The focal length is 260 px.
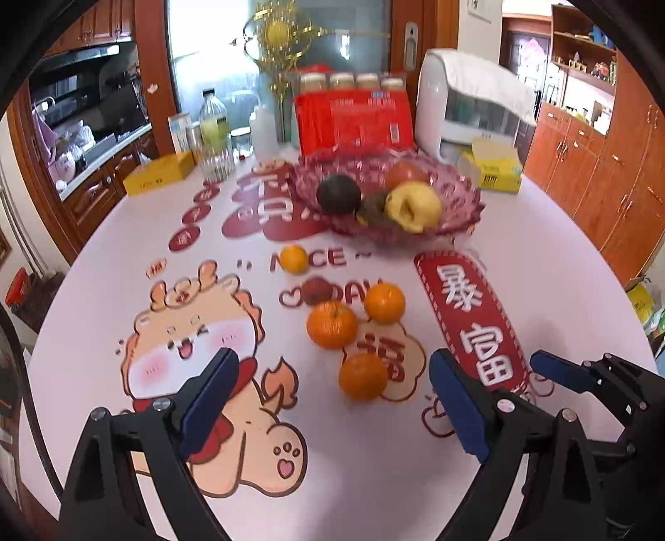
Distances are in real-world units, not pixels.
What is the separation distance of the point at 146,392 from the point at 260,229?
0.856 feet

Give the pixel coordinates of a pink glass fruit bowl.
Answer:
(461, 195)

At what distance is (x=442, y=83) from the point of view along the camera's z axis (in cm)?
37.5

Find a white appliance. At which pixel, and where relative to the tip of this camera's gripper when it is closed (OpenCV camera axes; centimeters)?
(469,99), offset (30.8, -43.9, 26.5)

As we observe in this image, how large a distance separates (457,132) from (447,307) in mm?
436

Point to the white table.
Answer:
(374, 478)

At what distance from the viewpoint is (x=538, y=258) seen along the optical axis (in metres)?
0.32

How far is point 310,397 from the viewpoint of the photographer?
0.20 m

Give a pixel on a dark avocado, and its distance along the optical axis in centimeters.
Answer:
[339, 194], 29.0 centimeters

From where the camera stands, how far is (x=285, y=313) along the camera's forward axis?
0.851ft

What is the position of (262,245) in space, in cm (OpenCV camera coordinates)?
(-9.2, -4.8, 32.9)

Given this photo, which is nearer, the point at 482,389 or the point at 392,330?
the point at 482,389

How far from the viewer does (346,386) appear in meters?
0.18

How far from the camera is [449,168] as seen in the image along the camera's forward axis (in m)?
0.36

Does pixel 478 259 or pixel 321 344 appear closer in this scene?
pixel 321 344

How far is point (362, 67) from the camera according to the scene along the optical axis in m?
0.50

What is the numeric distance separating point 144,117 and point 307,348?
7.313 feet

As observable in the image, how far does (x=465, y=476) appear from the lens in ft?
0.48

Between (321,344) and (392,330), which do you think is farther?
(392,330)

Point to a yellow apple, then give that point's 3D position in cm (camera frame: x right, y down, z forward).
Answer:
(413,205), at (9.5, -8.8, 27.5)

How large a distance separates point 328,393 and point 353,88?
56.9cm

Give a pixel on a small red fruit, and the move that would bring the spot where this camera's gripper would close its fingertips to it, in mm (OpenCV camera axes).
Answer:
(316, 291), offset (-13, -26, 118)

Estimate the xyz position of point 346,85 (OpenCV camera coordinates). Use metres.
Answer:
(0.032, -0.423, 0.430)
